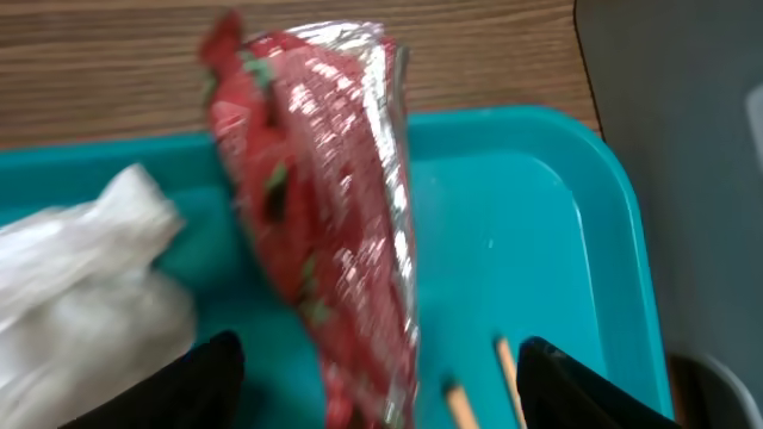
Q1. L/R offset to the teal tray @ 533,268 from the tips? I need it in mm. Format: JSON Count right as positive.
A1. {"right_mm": 63}

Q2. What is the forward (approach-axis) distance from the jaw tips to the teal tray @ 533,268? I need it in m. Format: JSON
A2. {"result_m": 0.064}

